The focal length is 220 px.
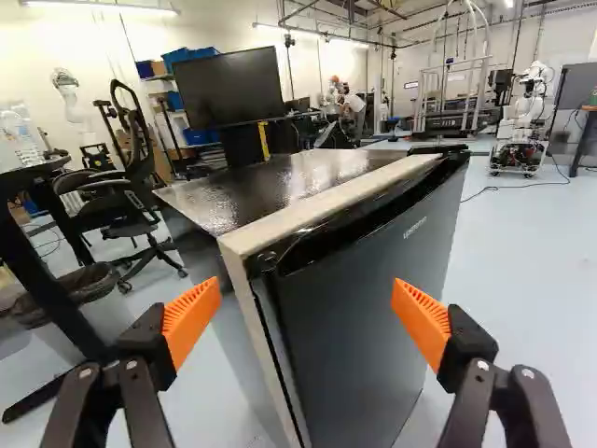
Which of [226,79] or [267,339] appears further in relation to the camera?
[226,79]

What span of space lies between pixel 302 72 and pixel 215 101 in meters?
4.12

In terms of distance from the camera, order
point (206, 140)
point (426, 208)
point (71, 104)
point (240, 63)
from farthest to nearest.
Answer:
point (206, 140), point (240, 63), point (71, 104), point (426, 208)

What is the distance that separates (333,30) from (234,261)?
865.0 cm

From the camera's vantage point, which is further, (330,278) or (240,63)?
(240,63)

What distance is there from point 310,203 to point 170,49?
5.66 m

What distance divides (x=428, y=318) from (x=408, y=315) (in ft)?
0.09

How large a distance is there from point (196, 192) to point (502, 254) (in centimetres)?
173.5

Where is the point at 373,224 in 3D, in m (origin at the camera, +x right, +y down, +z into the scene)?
(0.072, -0.011, 0.243)

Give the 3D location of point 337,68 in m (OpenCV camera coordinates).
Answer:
(0.936, -5.310, 7.056)

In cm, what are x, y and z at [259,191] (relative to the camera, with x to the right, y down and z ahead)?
(-7.0, -6.1, 32.2)

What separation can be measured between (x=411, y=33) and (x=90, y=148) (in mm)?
8809

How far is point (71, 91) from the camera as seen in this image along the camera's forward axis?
1920 millimetres

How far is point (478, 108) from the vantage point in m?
4.47

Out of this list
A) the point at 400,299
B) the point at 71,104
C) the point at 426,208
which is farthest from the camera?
the point at 71,104

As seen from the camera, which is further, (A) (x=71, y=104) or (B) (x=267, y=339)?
(A) (x=71, y=104)

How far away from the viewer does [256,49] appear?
3004 mm

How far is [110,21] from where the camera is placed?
328.4 cm

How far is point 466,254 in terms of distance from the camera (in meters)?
1.42

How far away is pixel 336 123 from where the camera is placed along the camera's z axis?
4.98 meters

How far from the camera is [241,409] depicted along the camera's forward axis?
787 millimetres

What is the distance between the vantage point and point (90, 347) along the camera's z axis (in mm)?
915

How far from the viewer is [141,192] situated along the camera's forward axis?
4.128 ft
